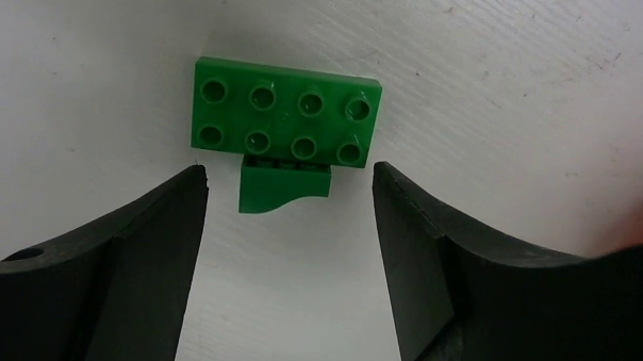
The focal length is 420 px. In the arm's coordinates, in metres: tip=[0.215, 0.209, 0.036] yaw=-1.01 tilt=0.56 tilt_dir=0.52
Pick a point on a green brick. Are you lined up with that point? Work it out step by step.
Green brick: pixel (258, 110)
Spot straight below the gripper: (289, 172)
Offset right in the image ~ -0.009 m
Offset up in the image ~ 0.025 m
Image right, in the arm's axes = (cos(yaw), sin(yaw)) = (cos(-1.01), sin(-1.01)) = (0.532, -0.847)
Image up, in the arm's axes = (-sin(yaw), cos(yaw)) = (0.847, 0.532)
Move = offset right * image right + offset up * image up = -0.009 * (0.532, -0.847) + 0.025 * (0.847, 0.532) = (0.016, 0.021) m
New position = tip + move = (0.215, 0.209) + (0.016, 0.021) = (0.231, 0.230) m
Length of the move = sqrt(0.016**2 + 0.021**2) = 0.026 m
Lined up (within 0.02 m)? 0.026 >= 0.02, so no
